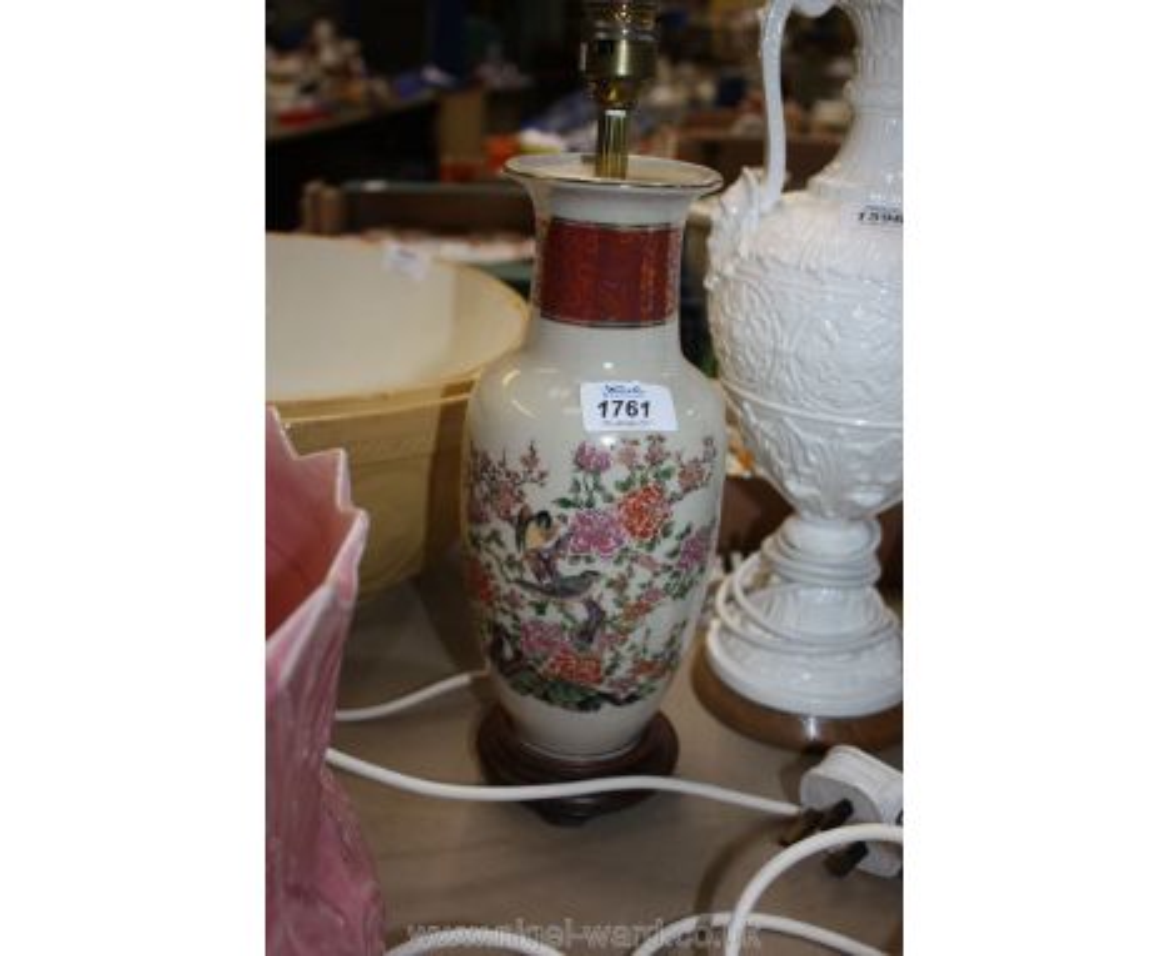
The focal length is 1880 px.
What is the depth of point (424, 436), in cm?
82.9
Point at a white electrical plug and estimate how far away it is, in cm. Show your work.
Location: (861, 799)
Opposite edges: (831, 749), (897, 874)
Span in pixels = sqrt((897 - 831)**2 + (874 - 749)**2) = 141 px
Physical span ~ 5.7 cm
Depth = focal length * physical span / span in pixels = 1880 * 5.7 / 141 = 76.0 cm
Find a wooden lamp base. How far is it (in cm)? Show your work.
Location: (791, 722)
Opposite edges: (696, 694), (902, 739)
Span in pixels = sqrt((902 - 696)**2 + (739 - 694)**2) = 211 px
Physical span ~ 9.6 cm
Depth = focal length * physical span / span in pixels = 1880 * 9.6 / 211 = 85.5 cm
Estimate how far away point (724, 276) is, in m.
0.820
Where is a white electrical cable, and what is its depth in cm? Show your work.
Location: (551, 789)
Opposite edges: (326, 759), (796, 809)
Span in pixels = sqrt((796 - 326)**2 + (809 - 759)**2) = 473 px
Physical span ~ 19.2 cm
Depth = focal length * physical span / span in pixels = 1880 * 19.2 / 473 = 76.3 cm
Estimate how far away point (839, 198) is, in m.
0.798
